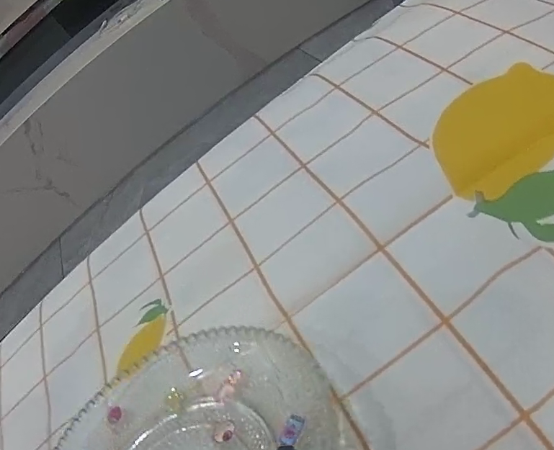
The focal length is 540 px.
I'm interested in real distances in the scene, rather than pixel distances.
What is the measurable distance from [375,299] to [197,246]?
0.119 m

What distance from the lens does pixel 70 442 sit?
0.646 ft

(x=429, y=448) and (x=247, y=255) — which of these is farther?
(x=247, y=255)

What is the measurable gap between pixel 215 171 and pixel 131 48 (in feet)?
3.253

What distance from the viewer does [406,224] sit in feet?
0.737

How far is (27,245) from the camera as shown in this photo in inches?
52.06

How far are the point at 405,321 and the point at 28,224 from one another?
130.6 centimetres

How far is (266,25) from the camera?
1.274 m

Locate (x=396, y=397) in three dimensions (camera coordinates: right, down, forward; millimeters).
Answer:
(41, 59, 176)

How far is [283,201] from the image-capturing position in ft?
0.910

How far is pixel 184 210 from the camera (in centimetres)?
32.2

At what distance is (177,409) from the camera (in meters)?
0.191

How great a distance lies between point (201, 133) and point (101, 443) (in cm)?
113.9

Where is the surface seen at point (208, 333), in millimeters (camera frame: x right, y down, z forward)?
(-27, 41, 206)

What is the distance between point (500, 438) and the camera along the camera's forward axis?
148mm

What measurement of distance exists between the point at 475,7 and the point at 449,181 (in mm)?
164

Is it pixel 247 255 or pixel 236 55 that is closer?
pixel 247 255

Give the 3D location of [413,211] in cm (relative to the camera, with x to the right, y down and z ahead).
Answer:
(5.8, -0.7, 22.7)

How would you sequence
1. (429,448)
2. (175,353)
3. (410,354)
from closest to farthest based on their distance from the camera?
(429,448), (410,354), (175,353)

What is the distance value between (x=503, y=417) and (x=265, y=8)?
125.3cm

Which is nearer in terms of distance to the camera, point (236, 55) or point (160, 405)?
point (160, 405)

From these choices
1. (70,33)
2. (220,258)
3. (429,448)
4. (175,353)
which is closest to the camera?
(429,448)

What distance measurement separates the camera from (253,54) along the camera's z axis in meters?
1.307
